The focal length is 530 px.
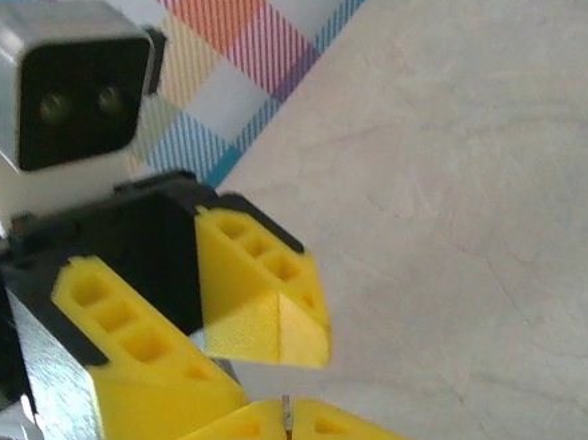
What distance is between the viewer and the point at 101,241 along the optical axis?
0.173 meters

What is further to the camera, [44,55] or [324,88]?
[324,88]

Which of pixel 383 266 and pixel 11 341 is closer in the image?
pixel 11 341

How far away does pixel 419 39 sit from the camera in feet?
1.789

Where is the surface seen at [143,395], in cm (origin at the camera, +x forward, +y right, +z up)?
(12.0, -3.5, -4.1)

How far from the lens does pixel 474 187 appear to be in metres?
0.420

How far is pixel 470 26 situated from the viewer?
0.503 metres

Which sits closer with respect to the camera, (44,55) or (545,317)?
(44,55)

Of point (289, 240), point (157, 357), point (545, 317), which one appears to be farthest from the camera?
point (545, 317)

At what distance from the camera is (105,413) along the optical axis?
4.75 inches

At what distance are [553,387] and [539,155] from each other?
16.9 centimetres

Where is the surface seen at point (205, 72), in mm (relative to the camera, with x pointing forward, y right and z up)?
(677, -114, 189)

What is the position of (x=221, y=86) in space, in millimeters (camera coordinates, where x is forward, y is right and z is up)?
(694, -95, 176)

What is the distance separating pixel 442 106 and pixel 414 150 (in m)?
0.048

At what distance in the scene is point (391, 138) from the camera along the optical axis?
50.8 centimetres

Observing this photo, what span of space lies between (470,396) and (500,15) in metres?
0.339

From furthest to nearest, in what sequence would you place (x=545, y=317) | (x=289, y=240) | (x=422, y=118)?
1. (x=422, y=118)
2. (x=545, y=317)
3. (x=289, y=240)

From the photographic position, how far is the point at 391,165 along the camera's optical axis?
19.39 inches

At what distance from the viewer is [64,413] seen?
0.136 meters

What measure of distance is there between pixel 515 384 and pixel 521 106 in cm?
21.9

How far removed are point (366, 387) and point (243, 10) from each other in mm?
482

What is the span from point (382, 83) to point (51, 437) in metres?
0.483

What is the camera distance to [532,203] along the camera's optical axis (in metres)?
0.380
